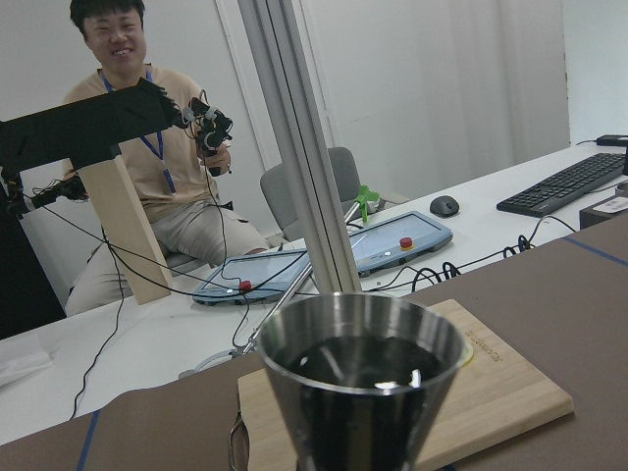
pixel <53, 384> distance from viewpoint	990 mm
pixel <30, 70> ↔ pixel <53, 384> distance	1780 mm
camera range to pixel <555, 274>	685 mm
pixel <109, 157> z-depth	1144 mm
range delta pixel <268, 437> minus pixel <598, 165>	-760 mm
